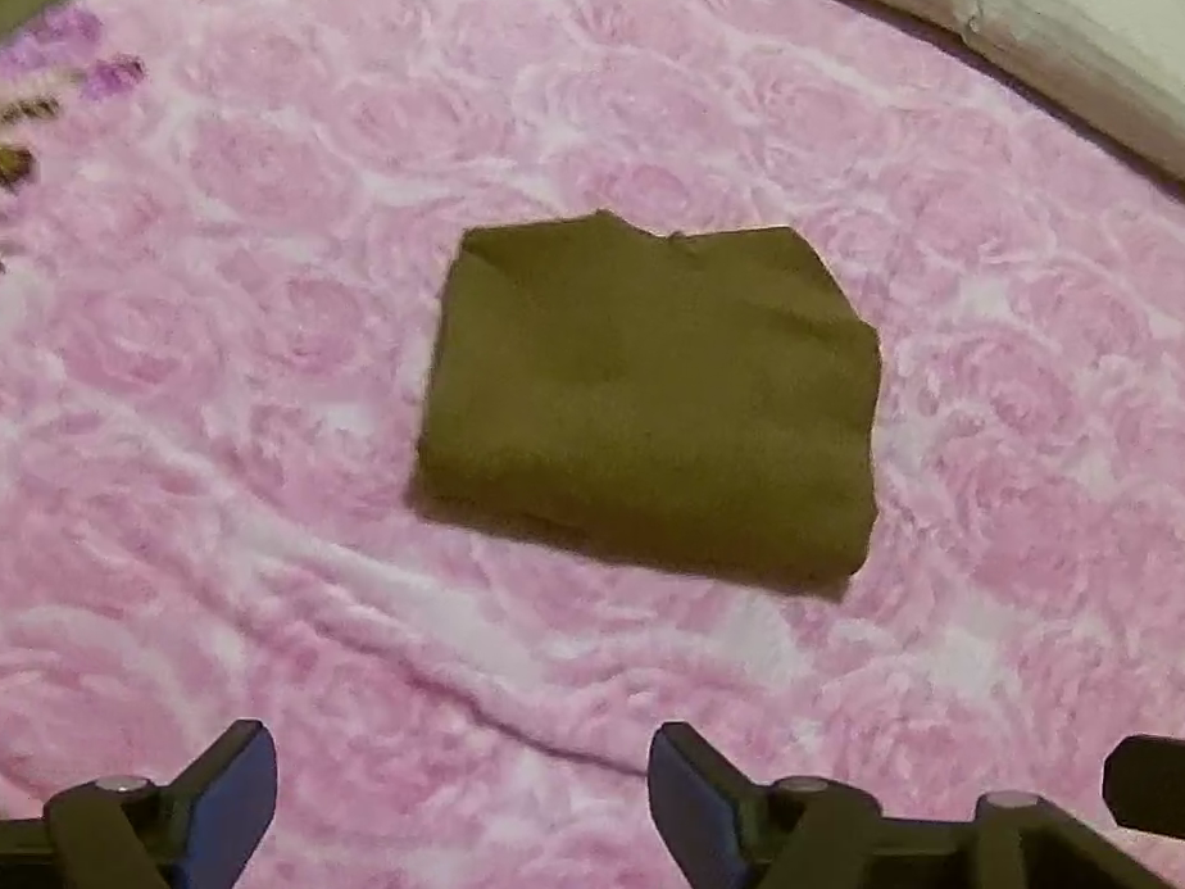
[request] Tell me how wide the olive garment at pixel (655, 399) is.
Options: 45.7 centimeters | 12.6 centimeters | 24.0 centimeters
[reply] 24.0 centimeters
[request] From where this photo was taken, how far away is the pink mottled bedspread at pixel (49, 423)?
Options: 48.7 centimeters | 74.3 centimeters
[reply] 48.7 centimeters
